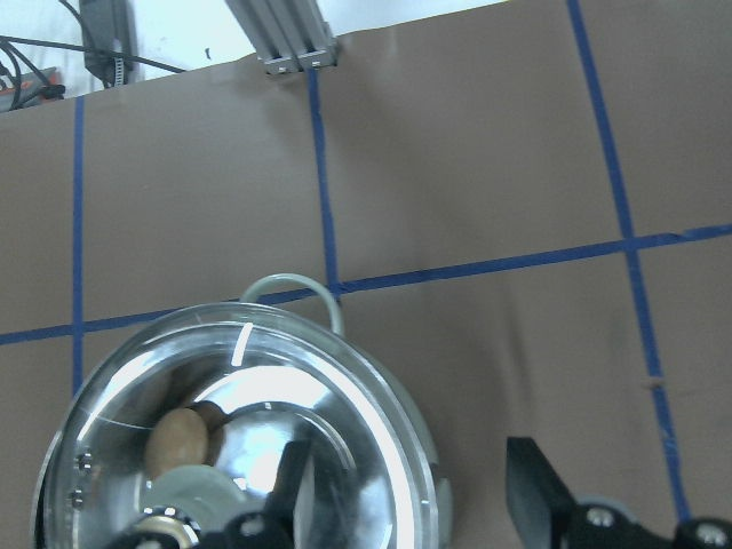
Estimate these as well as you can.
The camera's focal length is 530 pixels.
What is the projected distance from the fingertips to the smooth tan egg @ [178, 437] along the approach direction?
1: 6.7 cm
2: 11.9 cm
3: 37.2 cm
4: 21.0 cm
4
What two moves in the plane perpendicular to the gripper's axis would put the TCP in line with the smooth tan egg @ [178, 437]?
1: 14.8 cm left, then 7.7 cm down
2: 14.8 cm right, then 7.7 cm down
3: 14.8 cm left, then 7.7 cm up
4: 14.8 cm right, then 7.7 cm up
1
